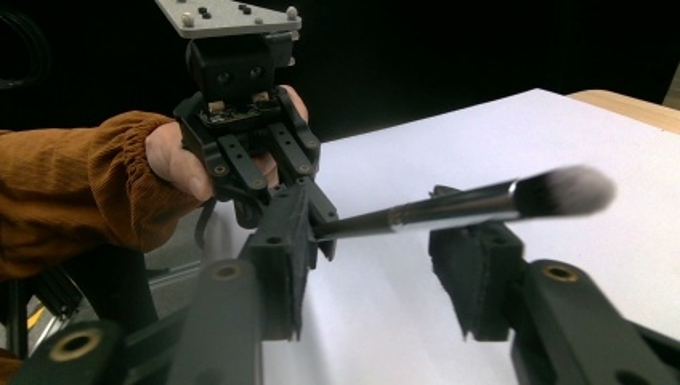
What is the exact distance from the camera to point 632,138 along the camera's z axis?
0.37 m

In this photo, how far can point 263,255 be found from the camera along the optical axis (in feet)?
0.25

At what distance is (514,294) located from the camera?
2.75 inches

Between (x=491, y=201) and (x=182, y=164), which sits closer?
(x=491, y=201)

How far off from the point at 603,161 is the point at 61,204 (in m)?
0.51

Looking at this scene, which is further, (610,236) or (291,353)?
(610,236)

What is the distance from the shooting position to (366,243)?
31.0 cm

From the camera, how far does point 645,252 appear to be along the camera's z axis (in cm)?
24.5

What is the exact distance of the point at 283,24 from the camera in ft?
0.64

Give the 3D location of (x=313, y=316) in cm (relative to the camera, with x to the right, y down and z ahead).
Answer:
(-1.9, 9.1, 25.3)

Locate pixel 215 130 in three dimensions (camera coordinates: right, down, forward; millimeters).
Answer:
(-71, -35, 199)

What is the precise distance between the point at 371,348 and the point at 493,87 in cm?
79.3

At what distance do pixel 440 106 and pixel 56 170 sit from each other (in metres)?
0.74

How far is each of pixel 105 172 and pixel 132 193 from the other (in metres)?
0.03

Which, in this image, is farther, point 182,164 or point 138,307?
point 138,307

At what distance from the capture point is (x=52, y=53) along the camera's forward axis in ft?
2.03

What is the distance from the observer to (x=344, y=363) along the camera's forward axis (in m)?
0.22

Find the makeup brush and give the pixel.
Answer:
(465, 207)
